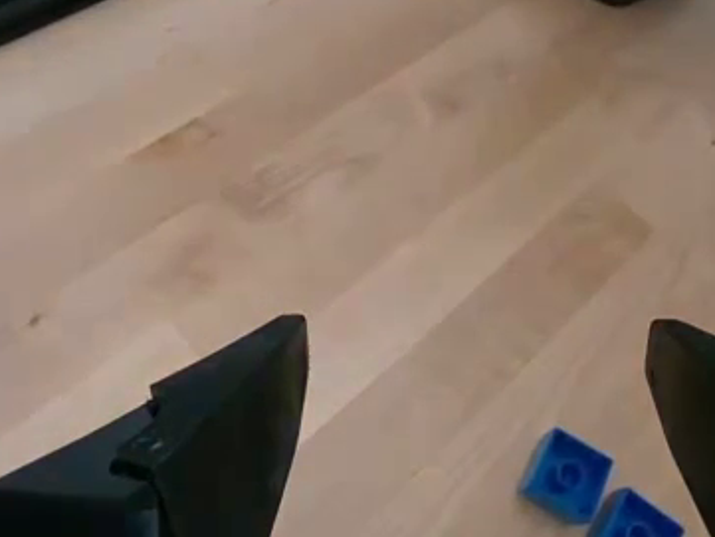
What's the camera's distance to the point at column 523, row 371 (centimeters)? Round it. 34 cm
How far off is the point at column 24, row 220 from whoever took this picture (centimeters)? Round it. 35 cm
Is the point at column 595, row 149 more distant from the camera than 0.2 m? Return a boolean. True
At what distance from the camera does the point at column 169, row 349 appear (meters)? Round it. 0.33 m
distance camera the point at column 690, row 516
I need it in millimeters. 314 mm
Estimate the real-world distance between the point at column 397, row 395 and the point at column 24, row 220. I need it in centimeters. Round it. 22 cm
